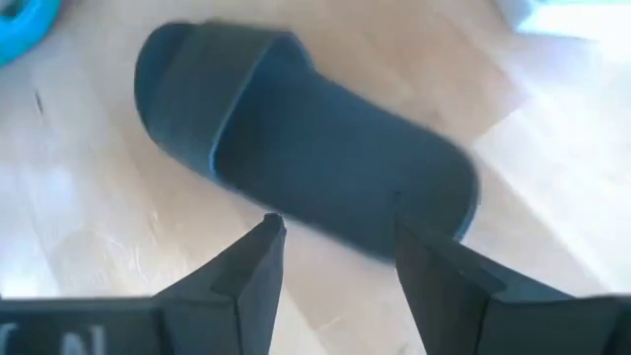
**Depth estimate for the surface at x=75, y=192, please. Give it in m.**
0.254 m

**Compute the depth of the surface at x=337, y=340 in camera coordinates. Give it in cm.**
18.8 cm

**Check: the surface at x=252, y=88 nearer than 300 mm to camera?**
yep

